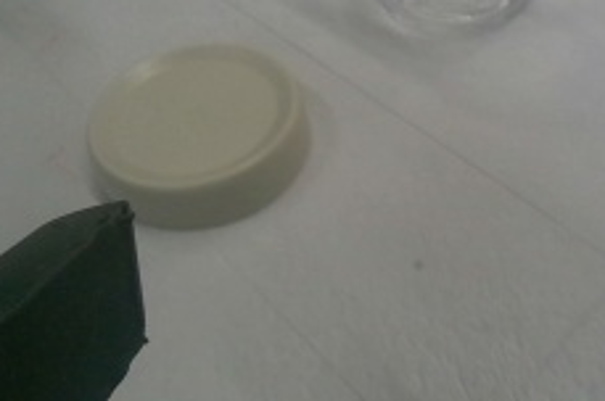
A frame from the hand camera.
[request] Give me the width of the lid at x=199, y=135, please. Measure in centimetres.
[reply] 7.7 cm
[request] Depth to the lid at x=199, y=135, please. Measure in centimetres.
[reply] The camera is 21.1 cm from the lid at x=199, y=135.
